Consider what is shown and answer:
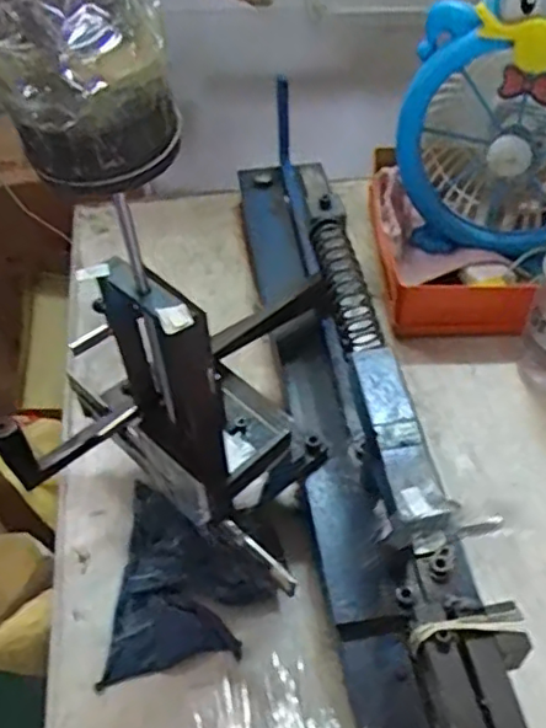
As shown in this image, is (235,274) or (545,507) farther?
(235,274)

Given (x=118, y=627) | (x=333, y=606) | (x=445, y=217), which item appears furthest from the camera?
(x=445, y=217)

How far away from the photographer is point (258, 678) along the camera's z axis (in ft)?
1.564

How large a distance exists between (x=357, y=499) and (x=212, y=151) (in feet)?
3.149

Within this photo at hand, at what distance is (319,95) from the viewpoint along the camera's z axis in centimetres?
111.3

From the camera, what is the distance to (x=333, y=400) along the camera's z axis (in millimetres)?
579

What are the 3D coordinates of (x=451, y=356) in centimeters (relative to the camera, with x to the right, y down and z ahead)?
(17.8, -0.8, 68.0)

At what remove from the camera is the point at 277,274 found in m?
0.748

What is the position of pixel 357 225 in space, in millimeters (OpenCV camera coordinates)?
(99, -162, 814)

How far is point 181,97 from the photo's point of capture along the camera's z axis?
1.154 meters

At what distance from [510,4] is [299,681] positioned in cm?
57.8

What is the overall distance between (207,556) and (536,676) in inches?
9.62

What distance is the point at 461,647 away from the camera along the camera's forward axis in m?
0.325

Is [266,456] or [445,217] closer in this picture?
[266,456]

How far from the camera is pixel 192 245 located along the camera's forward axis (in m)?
0.810

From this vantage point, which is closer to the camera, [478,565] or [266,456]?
[266,456]

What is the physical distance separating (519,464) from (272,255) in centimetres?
34.4

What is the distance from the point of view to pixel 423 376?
2.149 feet

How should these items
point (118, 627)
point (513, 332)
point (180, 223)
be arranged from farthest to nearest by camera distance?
point (180, 223), point (513, 332), point (118, 627)

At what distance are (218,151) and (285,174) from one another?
53.7 cm

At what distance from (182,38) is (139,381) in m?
0.751

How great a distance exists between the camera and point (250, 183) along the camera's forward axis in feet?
2.698

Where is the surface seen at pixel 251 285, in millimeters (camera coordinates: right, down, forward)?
(-23, -86, 768)
